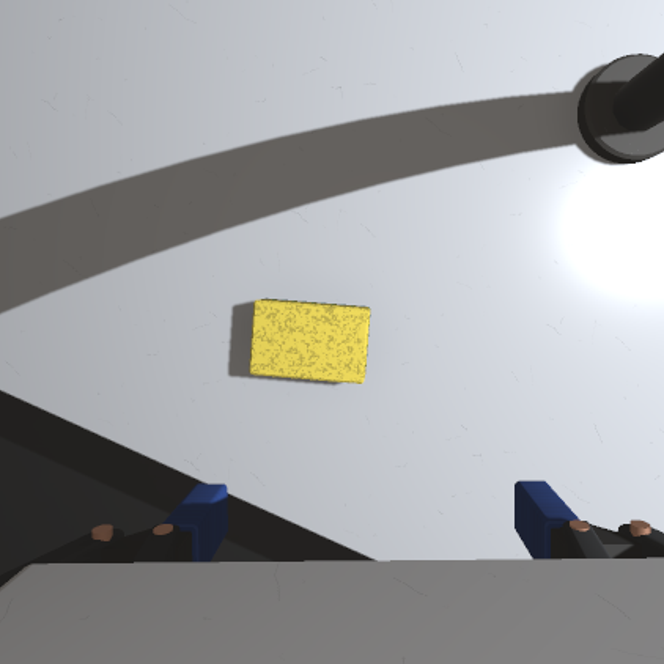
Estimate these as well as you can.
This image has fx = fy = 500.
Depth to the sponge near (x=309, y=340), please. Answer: Approximately 17.1 in.
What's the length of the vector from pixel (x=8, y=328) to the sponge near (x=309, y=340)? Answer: Approximately 11.5 in.
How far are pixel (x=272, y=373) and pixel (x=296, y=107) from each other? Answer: Approximately 9.5 in.
